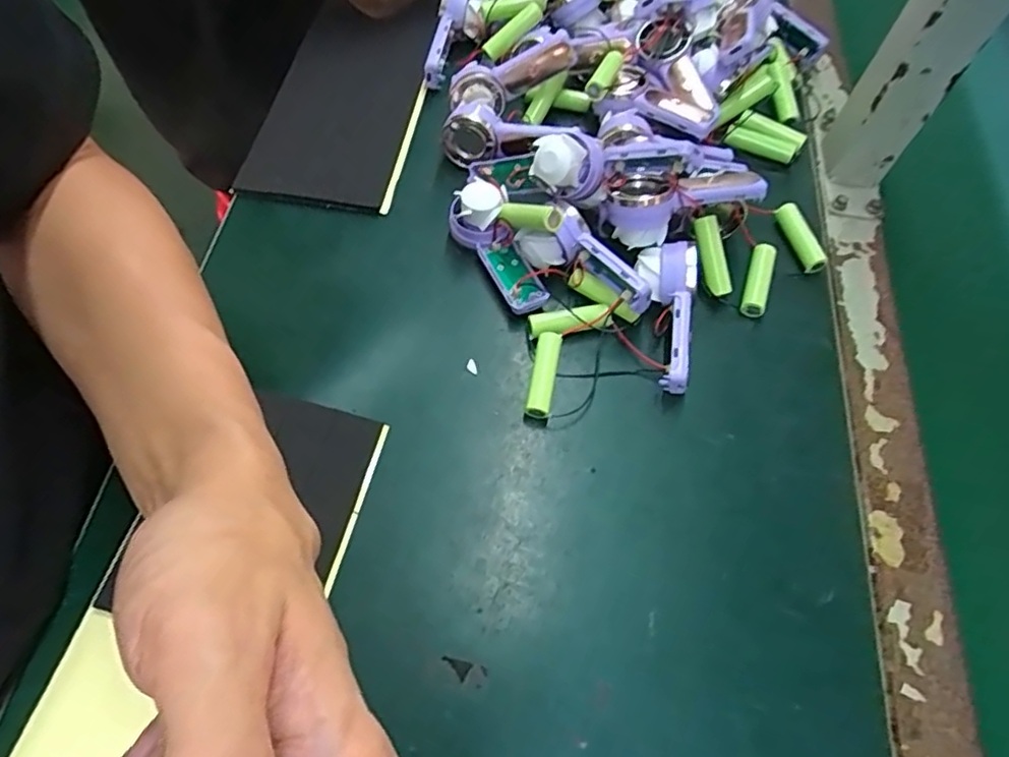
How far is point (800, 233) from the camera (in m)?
0.418
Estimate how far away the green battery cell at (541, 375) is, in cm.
37.3
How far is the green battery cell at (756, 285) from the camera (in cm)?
41.1
